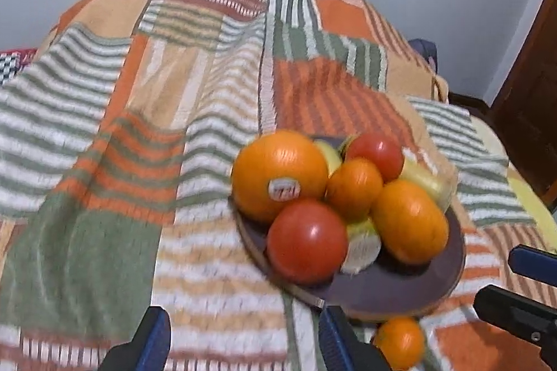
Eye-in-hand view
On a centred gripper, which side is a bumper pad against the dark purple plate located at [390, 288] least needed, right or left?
left
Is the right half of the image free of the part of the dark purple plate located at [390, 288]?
no
